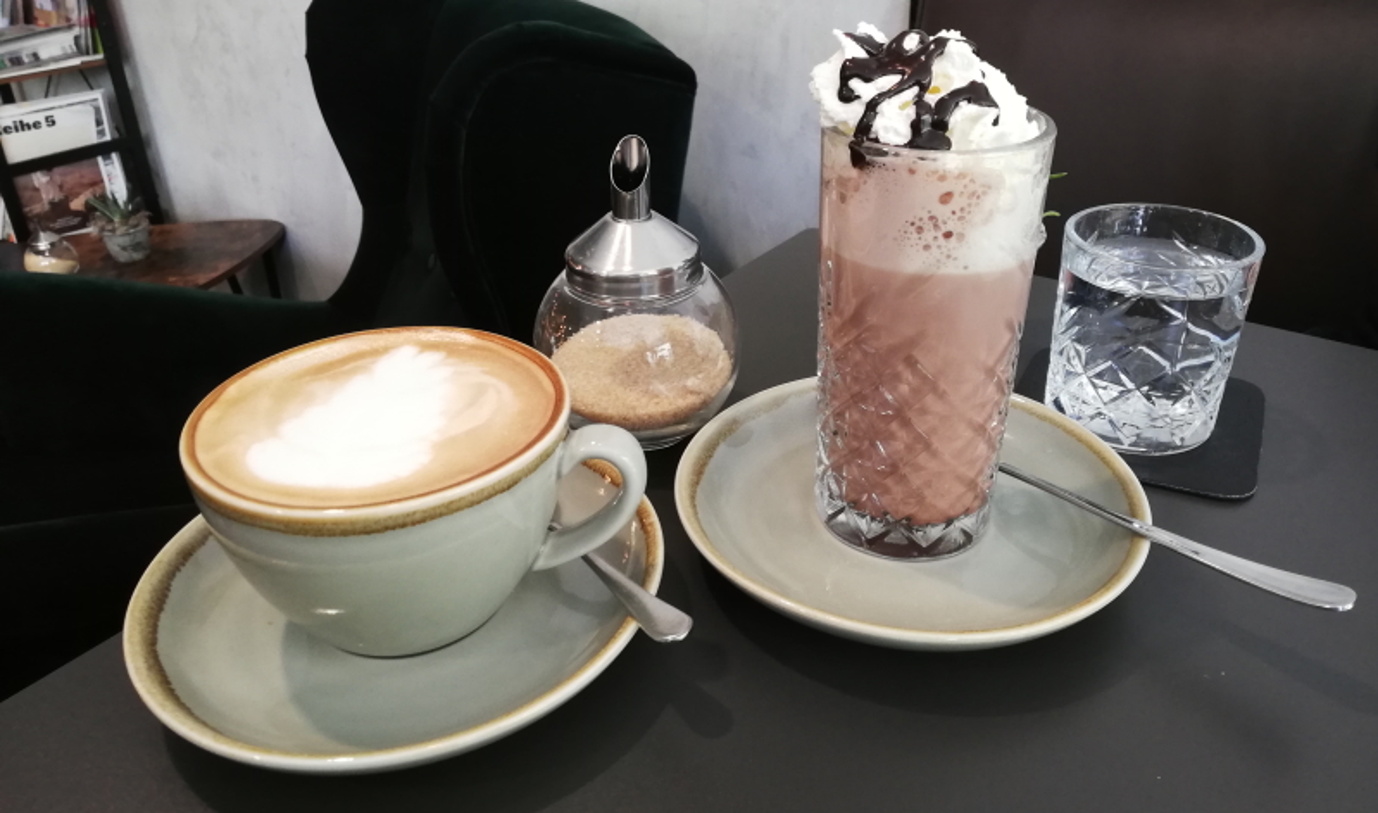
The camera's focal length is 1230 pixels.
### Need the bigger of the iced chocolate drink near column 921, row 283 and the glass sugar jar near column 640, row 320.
The iced chocolate drink

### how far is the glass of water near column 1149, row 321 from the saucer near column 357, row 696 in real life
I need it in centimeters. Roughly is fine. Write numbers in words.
Thirty-four centimetres

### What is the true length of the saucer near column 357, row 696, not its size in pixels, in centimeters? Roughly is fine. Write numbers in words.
Fifteen centimetres

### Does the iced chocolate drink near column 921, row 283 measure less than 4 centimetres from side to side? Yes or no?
No

